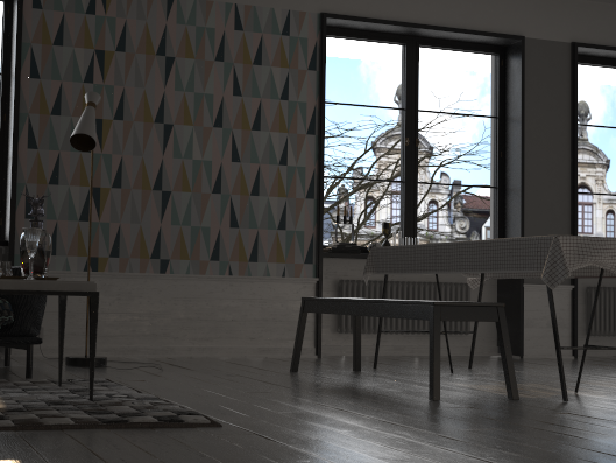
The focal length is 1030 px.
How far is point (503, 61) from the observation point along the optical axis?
29.0 feet

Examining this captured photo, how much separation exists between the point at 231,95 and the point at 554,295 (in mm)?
3188

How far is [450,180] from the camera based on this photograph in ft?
146

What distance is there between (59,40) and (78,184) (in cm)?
103

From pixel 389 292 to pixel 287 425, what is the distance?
4.56 meters

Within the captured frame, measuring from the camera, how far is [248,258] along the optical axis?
25.0 ft

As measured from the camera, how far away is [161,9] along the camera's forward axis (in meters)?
7.42

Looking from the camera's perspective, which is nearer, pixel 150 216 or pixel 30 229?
pixel 30 229

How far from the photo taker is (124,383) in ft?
17.1

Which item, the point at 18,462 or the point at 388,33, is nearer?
the point at 18,462

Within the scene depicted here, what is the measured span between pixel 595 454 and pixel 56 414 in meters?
1.81

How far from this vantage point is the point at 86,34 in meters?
7.19

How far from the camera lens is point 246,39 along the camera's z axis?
7.69 metres

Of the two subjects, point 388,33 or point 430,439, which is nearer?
point 430,439

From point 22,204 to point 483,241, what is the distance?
3203 mm

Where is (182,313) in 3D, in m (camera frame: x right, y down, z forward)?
(-0.91, 0.59, 7.38)

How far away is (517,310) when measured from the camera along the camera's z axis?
8547 millimetres

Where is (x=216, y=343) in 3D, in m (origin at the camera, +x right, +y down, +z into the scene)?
(-0.67, 0.81, 7.47)

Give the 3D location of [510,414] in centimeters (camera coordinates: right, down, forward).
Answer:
(83, 76, 438)

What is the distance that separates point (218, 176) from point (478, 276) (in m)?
1.99

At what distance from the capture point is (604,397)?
5321 millimetres

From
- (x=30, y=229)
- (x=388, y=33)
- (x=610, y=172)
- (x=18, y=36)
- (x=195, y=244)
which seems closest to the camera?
(x=30, y=229)

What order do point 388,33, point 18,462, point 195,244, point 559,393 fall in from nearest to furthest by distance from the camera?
point 18,462
point 559,393
point 195,244
point 388,33
